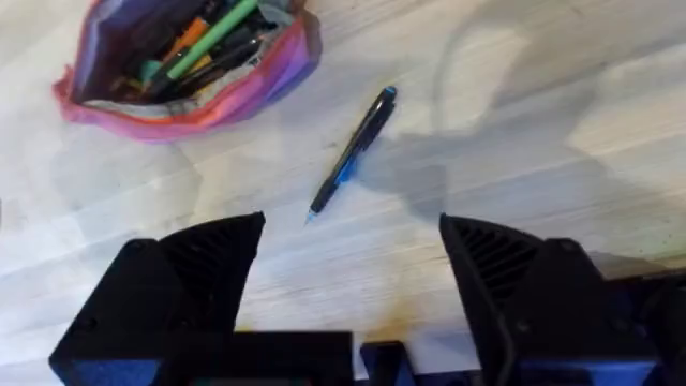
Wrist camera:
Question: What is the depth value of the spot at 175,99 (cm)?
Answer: roughly 33.6 cm

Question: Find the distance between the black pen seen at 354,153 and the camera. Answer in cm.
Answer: roughly 33.3 cm

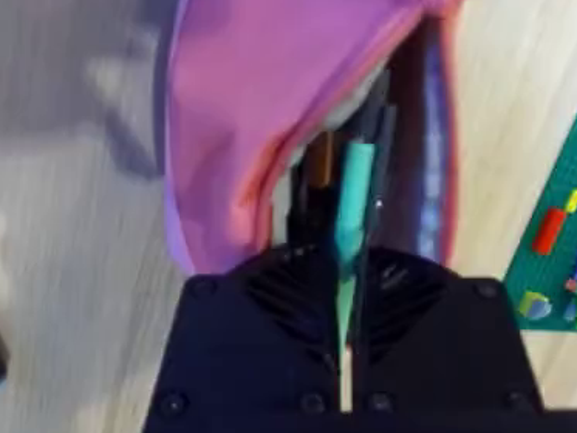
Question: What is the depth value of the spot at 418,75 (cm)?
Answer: roughly 18.7 cm

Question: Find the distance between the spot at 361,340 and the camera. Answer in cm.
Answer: roughly 14.7 cm

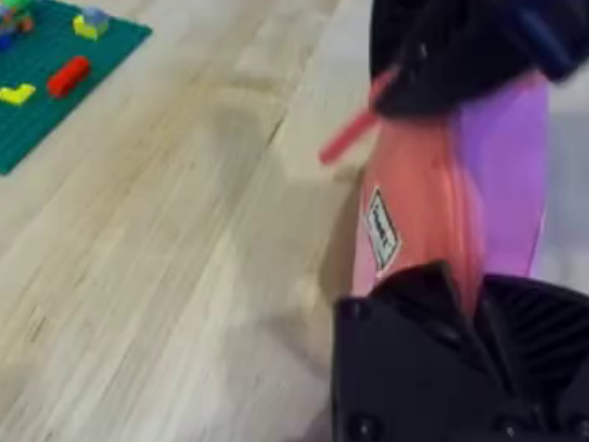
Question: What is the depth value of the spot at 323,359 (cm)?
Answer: roughly 26.7 cm

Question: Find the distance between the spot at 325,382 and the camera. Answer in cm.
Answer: roughly 26.0 cm

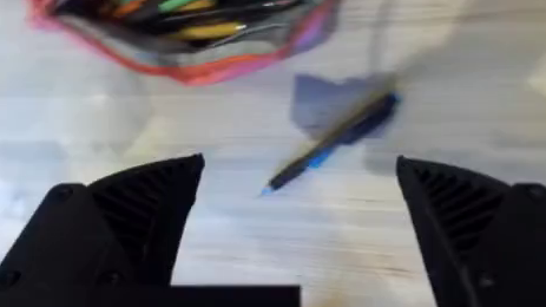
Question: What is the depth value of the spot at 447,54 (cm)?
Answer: roughly 29.5 cm

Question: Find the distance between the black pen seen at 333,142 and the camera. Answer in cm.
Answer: roughly 34.0 cm

